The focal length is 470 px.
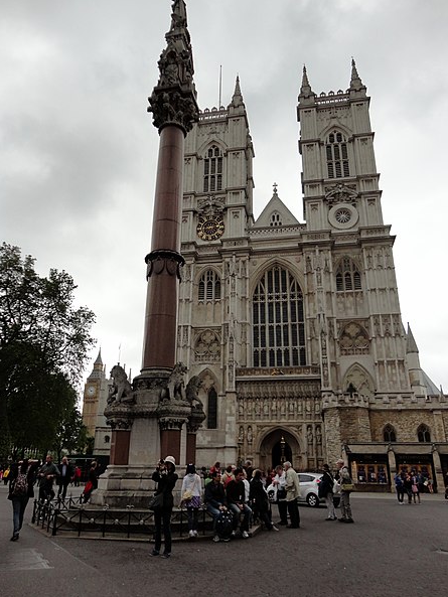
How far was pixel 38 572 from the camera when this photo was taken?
634 centimetres

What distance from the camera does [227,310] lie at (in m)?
41.8

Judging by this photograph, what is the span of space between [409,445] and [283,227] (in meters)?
24.0

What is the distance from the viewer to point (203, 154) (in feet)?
165

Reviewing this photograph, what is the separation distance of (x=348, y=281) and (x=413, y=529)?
106ft

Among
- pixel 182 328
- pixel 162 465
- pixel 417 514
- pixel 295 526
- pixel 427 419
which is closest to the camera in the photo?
pixel 162 465

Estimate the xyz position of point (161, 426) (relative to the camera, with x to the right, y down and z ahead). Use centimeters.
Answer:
(-157, 321, 1171)

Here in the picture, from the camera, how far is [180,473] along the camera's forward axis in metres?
11.5

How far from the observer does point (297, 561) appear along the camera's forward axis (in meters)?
7.40

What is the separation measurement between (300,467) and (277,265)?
1823 centimetres

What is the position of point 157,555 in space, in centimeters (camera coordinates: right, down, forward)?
(-108, 416, 756)

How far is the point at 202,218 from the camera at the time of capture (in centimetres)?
4742

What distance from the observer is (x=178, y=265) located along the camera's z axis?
14026mm

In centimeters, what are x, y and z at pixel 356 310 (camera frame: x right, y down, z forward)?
(1163, 105, 4080)

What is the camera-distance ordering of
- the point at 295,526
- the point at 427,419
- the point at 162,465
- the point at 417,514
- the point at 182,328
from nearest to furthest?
the point at 162,465, the point at 295,526, the point at 417,514, the point at 427,419, the point at 182,328

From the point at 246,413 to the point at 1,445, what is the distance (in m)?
17.9

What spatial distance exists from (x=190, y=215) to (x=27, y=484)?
39560 mm

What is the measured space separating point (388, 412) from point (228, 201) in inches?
978

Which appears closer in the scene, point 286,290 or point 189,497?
point 189,497

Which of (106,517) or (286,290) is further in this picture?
(286,290)

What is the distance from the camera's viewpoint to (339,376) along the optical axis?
38.2 m

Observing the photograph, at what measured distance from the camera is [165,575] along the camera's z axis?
636 centimetres

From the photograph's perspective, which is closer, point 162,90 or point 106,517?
point 106,517
